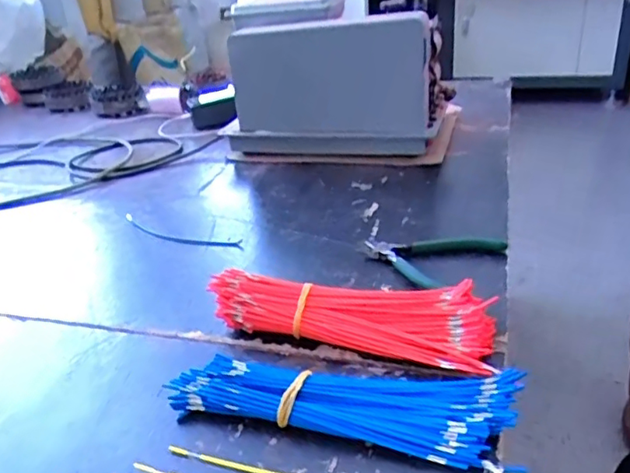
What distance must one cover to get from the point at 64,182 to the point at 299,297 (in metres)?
0.58

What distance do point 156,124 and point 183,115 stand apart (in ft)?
0.18

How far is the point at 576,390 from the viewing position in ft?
3.78

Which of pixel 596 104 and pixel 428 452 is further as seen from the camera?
pixel 596 104

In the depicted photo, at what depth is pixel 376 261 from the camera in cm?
63.2

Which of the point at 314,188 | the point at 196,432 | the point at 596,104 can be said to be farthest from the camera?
the point at 596,104

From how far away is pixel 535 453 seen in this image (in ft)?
3.40

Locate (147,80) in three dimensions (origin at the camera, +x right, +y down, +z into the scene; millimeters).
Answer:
(-609, -567, 2132)

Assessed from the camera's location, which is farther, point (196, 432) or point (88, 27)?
point (88, 27)

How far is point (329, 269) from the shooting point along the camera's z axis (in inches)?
24.76

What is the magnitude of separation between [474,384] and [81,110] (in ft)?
3.73

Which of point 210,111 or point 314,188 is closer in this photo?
point 314,188

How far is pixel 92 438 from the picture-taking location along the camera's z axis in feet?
1.47

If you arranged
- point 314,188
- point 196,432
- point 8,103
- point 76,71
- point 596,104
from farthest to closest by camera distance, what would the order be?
point 596,104
point 76,71
point 8,103
point 314,188
point 196,432

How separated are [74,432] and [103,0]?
2.06m

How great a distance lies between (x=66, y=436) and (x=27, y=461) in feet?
0.10

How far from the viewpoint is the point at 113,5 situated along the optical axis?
7.223 ft

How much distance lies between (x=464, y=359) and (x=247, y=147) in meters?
0.58

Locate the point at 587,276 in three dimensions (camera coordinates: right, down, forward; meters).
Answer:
(0.764, 0.112, 1.644)

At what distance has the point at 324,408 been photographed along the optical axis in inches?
16.86

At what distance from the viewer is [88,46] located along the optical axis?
201.4 cm

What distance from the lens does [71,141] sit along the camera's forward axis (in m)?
1.10

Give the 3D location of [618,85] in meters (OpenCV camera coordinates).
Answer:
(1.180, -0.585, 2.278)
